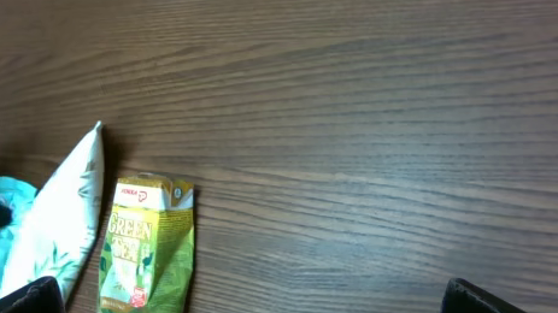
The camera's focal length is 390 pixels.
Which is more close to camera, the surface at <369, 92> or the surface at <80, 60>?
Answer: the surface at <369, 92>
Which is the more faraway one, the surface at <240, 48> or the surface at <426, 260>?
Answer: the surface at <240, 48>
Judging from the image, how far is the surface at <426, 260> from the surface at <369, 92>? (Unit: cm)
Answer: 13.8 cm
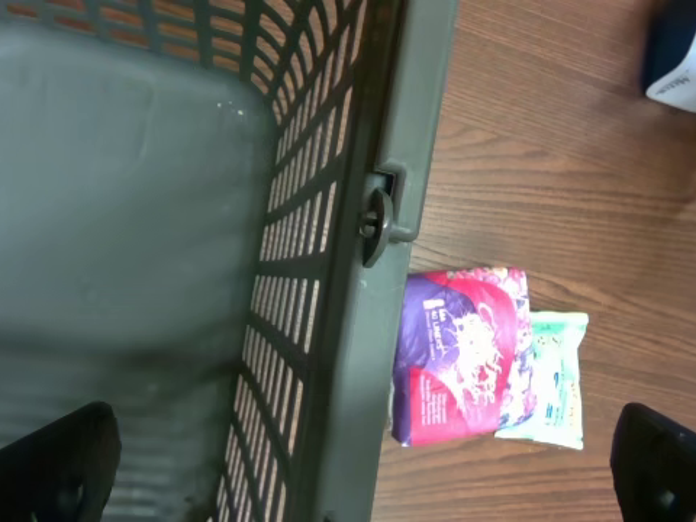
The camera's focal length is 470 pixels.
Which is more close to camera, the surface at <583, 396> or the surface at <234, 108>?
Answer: the surface at <234, 108>
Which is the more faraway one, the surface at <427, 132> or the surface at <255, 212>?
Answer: the surface at <255, 212>
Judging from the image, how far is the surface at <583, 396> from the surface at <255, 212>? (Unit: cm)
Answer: 36.1 cm
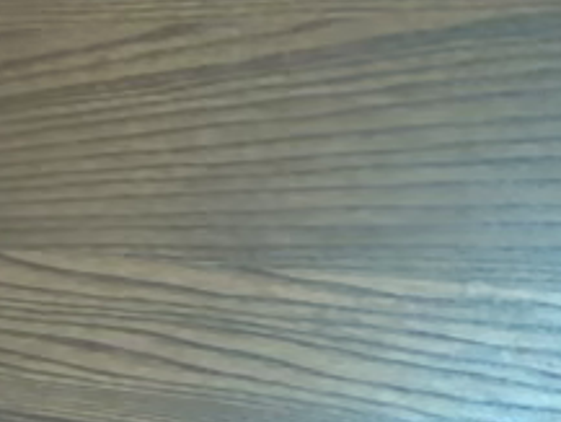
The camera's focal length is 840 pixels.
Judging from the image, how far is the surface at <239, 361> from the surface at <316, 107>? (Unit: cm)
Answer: 11.7 cm
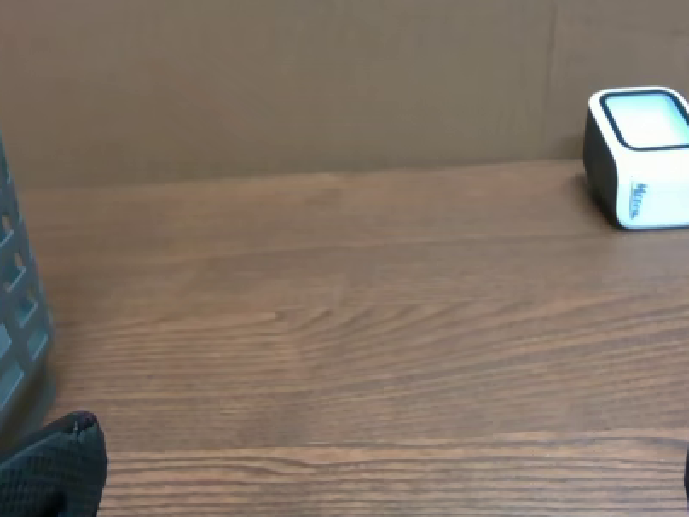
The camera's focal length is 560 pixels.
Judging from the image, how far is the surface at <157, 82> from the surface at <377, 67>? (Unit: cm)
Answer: 23.7 cm
